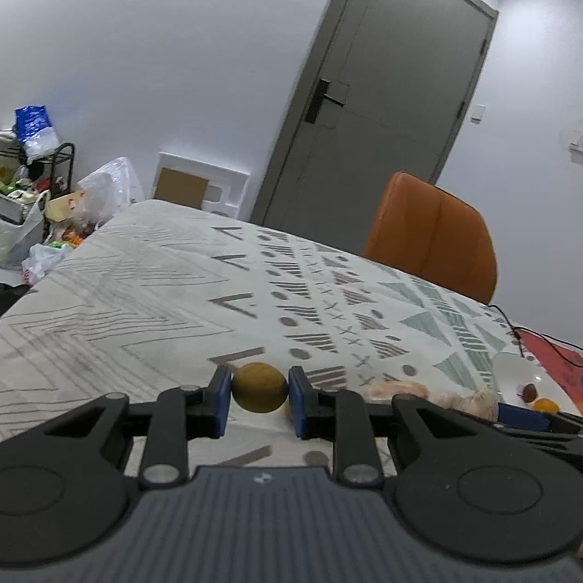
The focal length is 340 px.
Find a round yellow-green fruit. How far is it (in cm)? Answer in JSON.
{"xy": [258, 385], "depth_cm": 13.0}
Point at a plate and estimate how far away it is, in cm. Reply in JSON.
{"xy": [513, 371], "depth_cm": 33.8}
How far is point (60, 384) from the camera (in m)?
0.18
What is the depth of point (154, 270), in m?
0.32
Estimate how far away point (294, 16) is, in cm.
118.2
